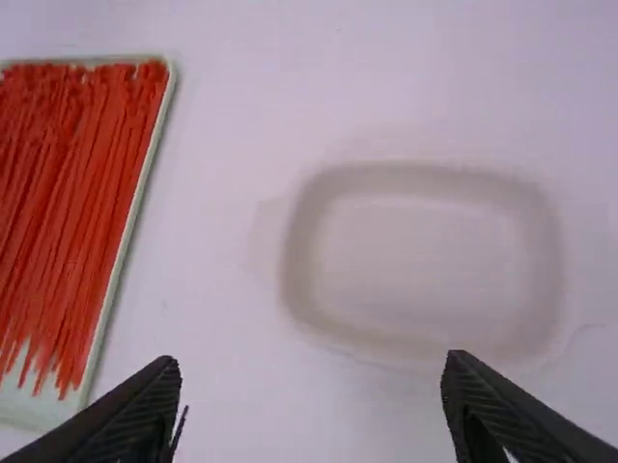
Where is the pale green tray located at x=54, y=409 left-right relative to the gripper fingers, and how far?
Left by 222 mm
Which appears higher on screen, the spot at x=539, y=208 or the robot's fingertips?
The spot at x=539, y=208
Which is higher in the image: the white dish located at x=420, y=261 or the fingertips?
The white dish located at x=420, y=261
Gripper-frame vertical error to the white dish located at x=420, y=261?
Down by 72 mm
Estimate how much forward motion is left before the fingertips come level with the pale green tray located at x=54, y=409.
Roughly 154 mm
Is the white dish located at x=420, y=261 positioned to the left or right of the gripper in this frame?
Right
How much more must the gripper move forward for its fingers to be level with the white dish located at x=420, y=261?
Roughly 183 mm
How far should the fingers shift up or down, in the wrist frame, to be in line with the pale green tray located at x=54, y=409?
Down by 203 mm
